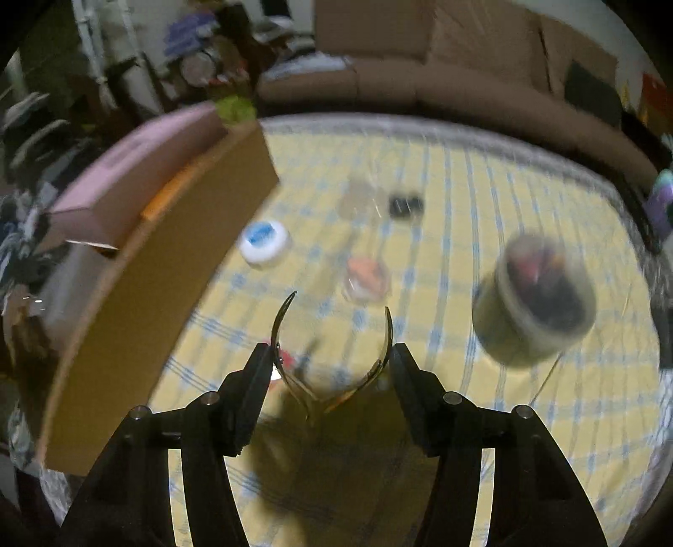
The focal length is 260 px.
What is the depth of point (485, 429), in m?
0.06
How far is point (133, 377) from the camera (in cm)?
14.9
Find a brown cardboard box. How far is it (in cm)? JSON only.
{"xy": [146, 297], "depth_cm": 15.5}
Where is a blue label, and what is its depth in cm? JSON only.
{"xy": [260, 232], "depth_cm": 23.2}
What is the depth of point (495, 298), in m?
0.14
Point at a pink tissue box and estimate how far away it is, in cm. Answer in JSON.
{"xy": [131, 175], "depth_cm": 13.5}
